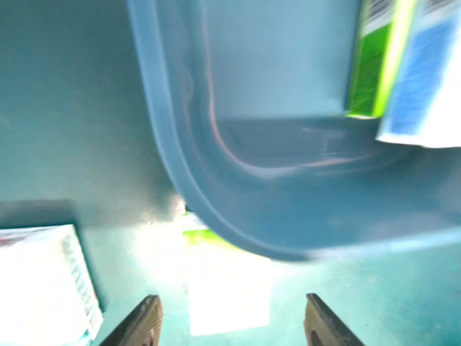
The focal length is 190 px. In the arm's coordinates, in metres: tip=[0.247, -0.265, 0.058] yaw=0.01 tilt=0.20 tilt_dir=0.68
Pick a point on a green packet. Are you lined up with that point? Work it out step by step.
Green packet: at (385, 16)
Where the gripper would land: (228, 262)
Gap right in the image ≈ 0.070 m
Gap up in the image ≈ 0.115 m
Image right, in the arm's axes = (cos(yaw), sin(yaw)) = (cos(0.01), sin(0.01)) = (1.000, 0.010)
Image up, in the arm's axes = (-sin(yaw), cos(yaw)) = (-0.010, 1.000)
Move = gap right × image right + gap up × image up = 0.070 × (1.000, 0.010) + 0.115 × (-0.010, 1.000) = (0.069, 0.116) m
Goal = tip + move = (0.247, -0.265) + (0.069, 0.116) = (0.316, -0.149) m
Length of the move = √(0.069² + 0.116²) = 0.135 m
Lined up (within 0.02 m)? 0.135 ≥ 0.02, so no
